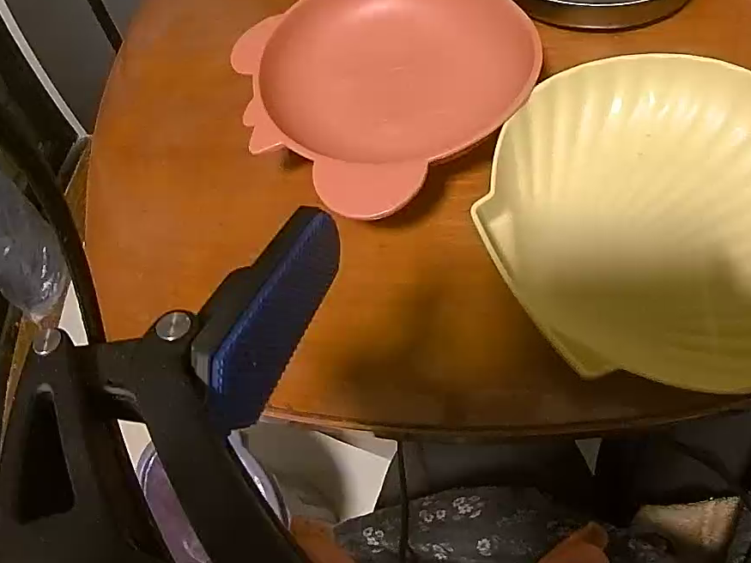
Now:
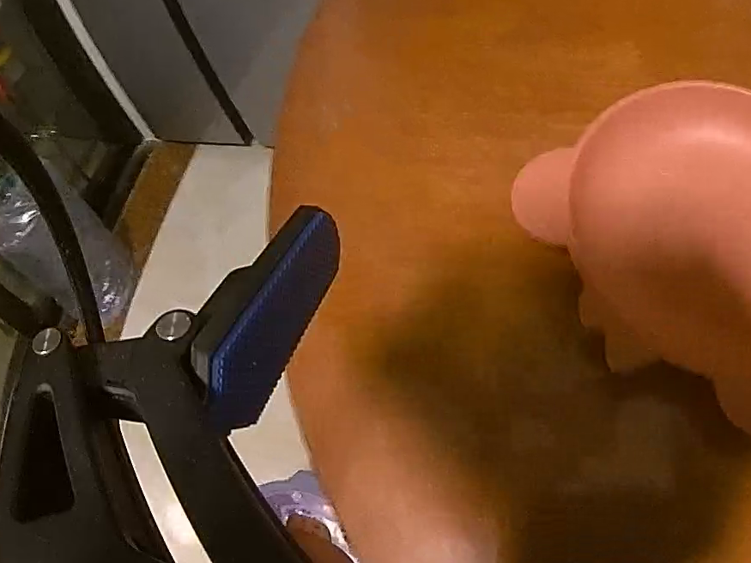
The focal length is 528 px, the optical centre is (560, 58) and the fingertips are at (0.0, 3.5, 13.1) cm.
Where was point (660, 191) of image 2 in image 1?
[337, 53]
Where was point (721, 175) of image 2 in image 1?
[394, 36]
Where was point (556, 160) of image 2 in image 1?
[254, 43]
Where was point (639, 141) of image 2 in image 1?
[322, 20]
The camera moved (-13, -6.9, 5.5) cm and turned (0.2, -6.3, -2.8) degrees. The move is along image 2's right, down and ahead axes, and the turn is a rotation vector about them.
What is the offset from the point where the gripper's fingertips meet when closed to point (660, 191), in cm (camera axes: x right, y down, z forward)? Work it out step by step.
Same point in image 1: (337, 53)
Lens distortion: small
Corrected for the turn = (337, 53) rotated by (-0.2, 6.3, 2.8) degrees = (403, 46)
Parallax in x = 403 - 660 = -257 px
Pixels from centre = 403 - 560 = -157 px
Depth = (focal length · move right - pixels from centre · move ahead) / parallax = (528 · (-13) - (-157) · 5.5) / (-257) = (-6864 - (-863.5)) / (-257) = -6000.5 / (-257) = 23.3 cm
Right of the camera ≈ 4.6 cm
Down from the camera ≈ 6.1 cm
Offset = (right, down, depth) - fingertips = (4.6, 6.1, 23.3) - (0.0, 3.5, 13.1) = (4.6, 2.6, 10.2) cm
Is that point where the fingertips would close? no
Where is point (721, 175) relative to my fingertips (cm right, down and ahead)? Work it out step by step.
Same point in image 1: (394, 36)
Lens distortion: small
Corrected for the turn = (394, 36) rotated by (-0.2, 6.3, 2.8) degrees = (457, 32)
Parallax in x = 457 - 721 = -264 px
Pixels from centre = 457 - 560 = -103 px
Depth = (focal length · move right - pixels from centre · move ahead) / parallax = (528 · (-13) - (-103) · 5.5) / (-264) = (-6864 - (-566.5)) / (-264) = -6297.5 / (-264) = 23.9 cm
Right of the camera ≈ 7.6 cm
Down from the camera ≈ 5.5 cm
Offset = (right, down, depth) - fingertips = (7.6, 5.5, 23.9) - (0.0, 3.5, 13.1) = (7.6, 2.0, 10.8) cm
Is that point where the fingertips would close? no
